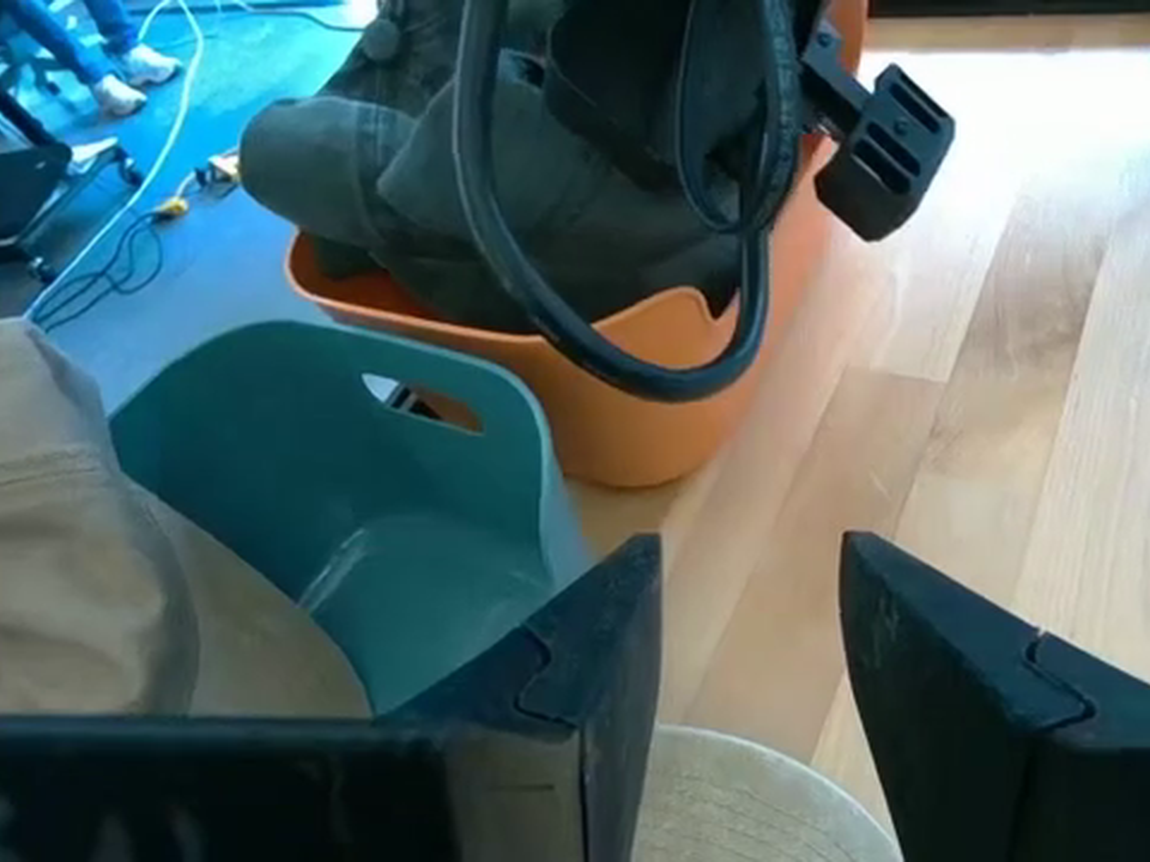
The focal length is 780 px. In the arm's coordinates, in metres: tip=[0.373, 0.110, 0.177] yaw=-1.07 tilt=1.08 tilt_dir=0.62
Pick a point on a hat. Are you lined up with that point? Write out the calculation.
Hat: at (80, 609)
Going straight down, the gripper lands at: (814, 844)
Error right in the image ~ -0.199 m
Error up in the image ~ 0.051 m
Image right, in the arm's axes = (cos(yaw), sin(yaw)) = (cos(-1.07), sin(-1.07)) = (0.480, -0.877)
Image up, in the arm's axes = (-sin(yaw), cos(yaw)) = (0.877, 0.480)
Move = error right * image right + error up * image up = -0.199 * (0.480, -0.877) + 0.051 * (0.877, 0.480) = (-0.051, 0.199) m
Target = tip + move = (0.373, 0.110) + (-0.051, 0.199) = (0.322, 0.309) m
Length of the move = sqrt((-0.051)**2 + 0.199**2) = 0.205 m
Lined up (within 0.02 m)? 0.205 >= 0.02, so no
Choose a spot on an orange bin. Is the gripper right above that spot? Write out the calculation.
Orange bin: at (628, 441)
Going straight down, the gripper lands at: (814, 844)
Error right in the image ~ -0.054 m
Error up in the image ~ 0.145 m
Image right, in the arm's axes = (cos(yaw), sin(yaw)) = (cos(-1.07), sin(-1.07)) = (0.480, -0.877)
Image up, in the arm's axes = (-sin(yaw), cos(yaw)) = (0.877, 0.480)
Move = error right * image right + error up * image up = -0.054 * (0.480, -0.877) + 0.145 * (0.877, 0.480) = (0.101, 0.117) m
Target = tip + move = (0.373, 0.110) + (0.101, 0.117) = (0.474, 0.227) m
Length of the move = sqrt(0.101**2 + 0.117**2) = 0.155 m
Lined up (within 0.02 m)? 0.155 >= 0.02, so no
